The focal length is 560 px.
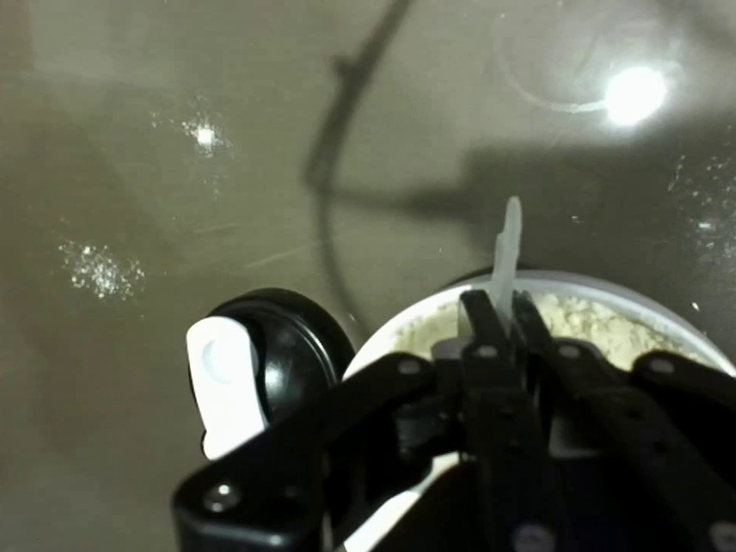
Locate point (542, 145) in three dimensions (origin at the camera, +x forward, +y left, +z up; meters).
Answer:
(0.234, -0.074, 0.055)

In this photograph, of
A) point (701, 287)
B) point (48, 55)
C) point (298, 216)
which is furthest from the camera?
point (48, 55)

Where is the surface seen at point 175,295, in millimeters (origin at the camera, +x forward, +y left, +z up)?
(328, 109, -11)

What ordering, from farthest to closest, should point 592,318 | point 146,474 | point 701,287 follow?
1. point 146,474
2. point 701,287
3. point 592,318

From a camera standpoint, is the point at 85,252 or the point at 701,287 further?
the point at 85,252

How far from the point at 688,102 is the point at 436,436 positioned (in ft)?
0.566

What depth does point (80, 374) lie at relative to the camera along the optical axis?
372 millimetres

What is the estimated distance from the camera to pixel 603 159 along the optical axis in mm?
226

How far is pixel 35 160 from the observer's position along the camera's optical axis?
1.135 feet

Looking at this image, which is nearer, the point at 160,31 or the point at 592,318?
the point at 592,318

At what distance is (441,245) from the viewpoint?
10.28 inches

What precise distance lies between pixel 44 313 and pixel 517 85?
0.320 meters

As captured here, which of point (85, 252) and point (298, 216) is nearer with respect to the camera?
point (298, 216)

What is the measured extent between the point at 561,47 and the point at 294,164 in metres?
0.134

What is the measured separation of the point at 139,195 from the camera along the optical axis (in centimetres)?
32.2

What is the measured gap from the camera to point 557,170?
23.4 cm

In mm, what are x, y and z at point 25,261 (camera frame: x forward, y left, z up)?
(368, 215, 9)

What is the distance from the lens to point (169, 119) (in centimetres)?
30.4

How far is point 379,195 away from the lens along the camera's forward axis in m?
0.268

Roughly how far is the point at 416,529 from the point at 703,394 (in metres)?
0.066

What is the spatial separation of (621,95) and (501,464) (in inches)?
7.37

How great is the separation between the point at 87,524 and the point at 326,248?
281 mm

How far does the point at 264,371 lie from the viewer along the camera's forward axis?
0.897 ft
